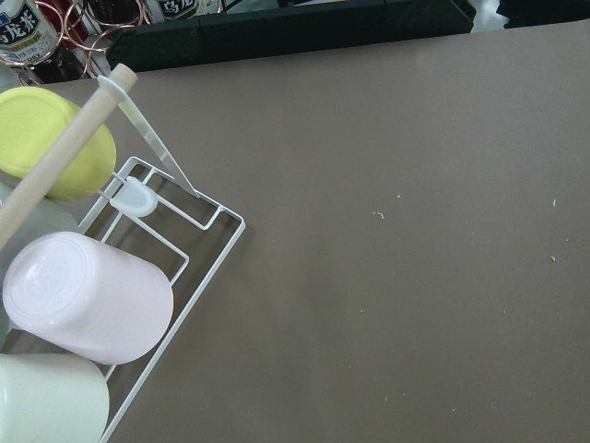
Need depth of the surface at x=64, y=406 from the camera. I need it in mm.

about 245 mm

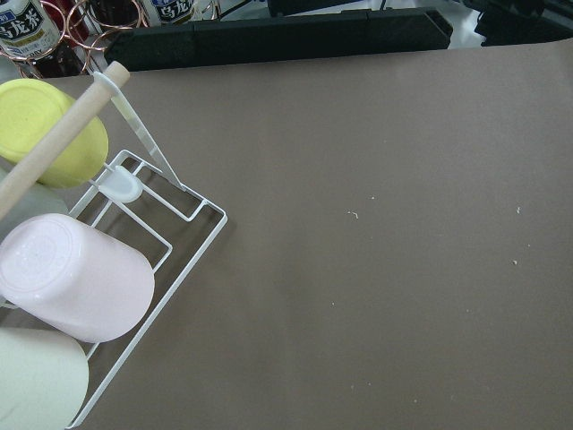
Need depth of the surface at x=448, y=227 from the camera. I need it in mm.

about 415 mm

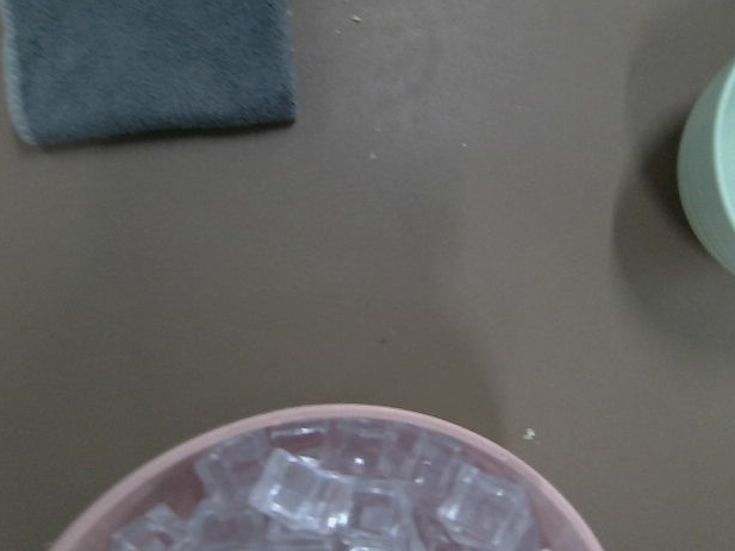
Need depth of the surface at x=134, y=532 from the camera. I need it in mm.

about 187 mm

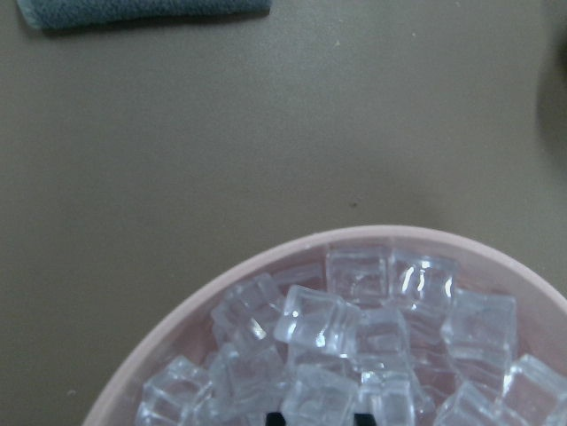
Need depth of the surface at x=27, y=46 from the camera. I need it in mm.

about 203 mm

